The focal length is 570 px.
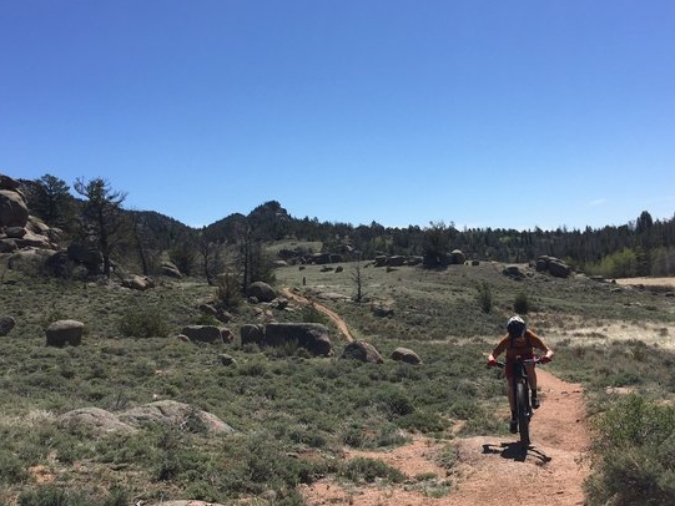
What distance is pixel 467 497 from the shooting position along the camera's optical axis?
8432mm

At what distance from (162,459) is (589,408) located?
11.7 m

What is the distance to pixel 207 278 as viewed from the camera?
6663cm

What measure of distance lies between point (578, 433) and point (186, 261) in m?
69.4

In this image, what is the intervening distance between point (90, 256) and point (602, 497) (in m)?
54.1

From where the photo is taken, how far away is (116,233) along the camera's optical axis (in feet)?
190

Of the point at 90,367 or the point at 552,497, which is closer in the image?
the point at 552,497

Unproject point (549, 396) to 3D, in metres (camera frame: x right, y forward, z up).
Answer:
(7.02, 18.54, -4.80)

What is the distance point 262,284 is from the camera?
53928 millimetres

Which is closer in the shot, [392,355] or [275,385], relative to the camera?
[275,385]

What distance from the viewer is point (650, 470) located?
734 centimetres

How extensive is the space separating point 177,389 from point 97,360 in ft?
19.1

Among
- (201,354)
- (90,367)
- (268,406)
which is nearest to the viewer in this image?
(268,406)

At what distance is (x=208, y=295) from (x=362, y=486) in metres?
42.3

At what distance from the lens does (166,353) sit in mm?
24294

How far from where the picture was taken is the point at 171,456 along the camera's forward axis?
910cm

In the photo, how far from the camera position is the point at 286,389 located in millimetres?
17354

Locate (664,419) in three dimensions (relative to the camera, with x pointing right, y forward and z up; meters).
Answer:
(5.45, 9.29, -2.79)

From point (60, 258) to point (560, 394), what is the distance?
46.7 m

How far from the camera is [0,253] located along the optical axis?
5200 centimetres

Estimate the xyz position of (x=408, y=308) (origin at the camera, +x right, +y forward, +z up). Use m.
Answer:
(7.22, 57.33, -5.71)

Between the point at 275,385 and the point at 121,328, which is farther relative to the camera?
the point at 121,328

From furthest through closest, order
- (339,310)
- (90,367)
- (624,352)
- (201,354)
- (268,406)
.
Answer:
1. (339,310)
2. (624,352)
3. (201,354)
4. (90,367)
5. (268,406)
